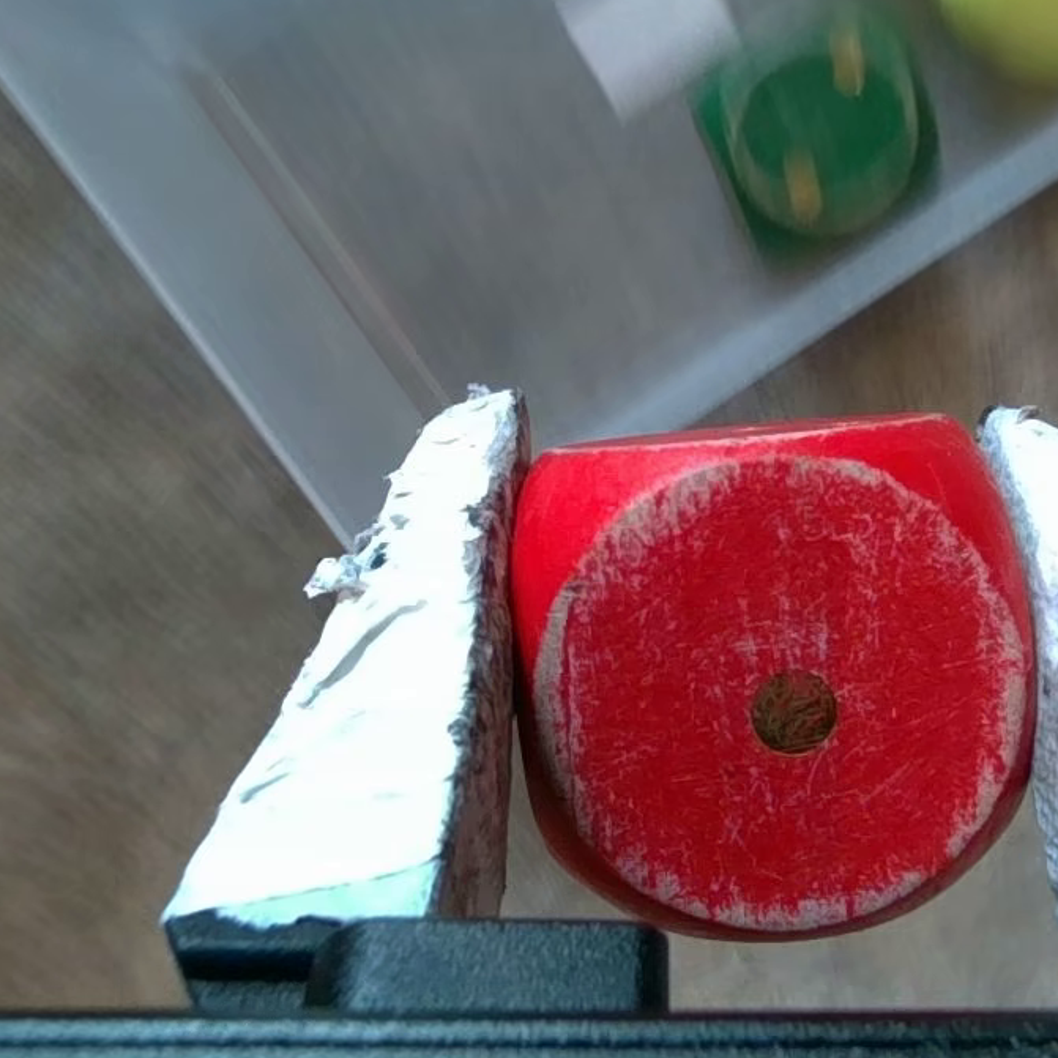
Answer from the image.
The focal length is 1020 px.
Q: What's the minimum gripper opening that fits around the green die located at 819,133 (cm)? No need to be exact. Say it as you would aloud.
A: five centimetres
Q: What depth does the camera see the green die located at 819,133 at (cm)? No need to be exact. Say it as you would aloud.
A: twenty-five centimetres
Q: Tell me the distance between the camera and the box located at 289,242. [cm] No need to be exact. Say it as you would aloud.
A: thirty-one centimetres
